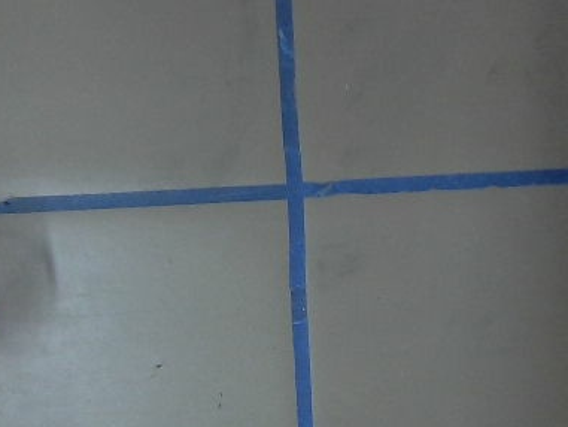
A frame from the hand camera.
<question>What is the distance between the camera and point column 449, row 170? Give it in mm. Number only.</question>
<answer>431</answer>
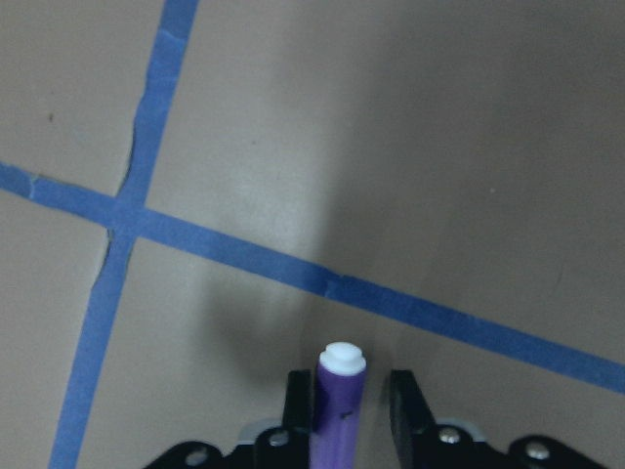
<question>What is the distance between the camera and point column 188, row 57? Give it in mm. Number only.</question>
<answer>145</answer>
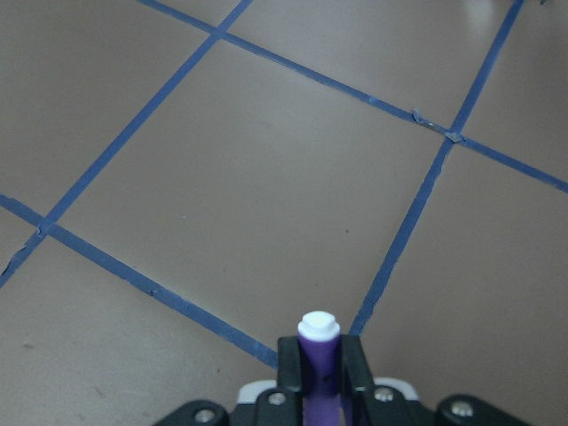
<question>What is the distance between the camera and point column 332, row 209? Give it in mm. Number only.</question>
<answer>324</answer>
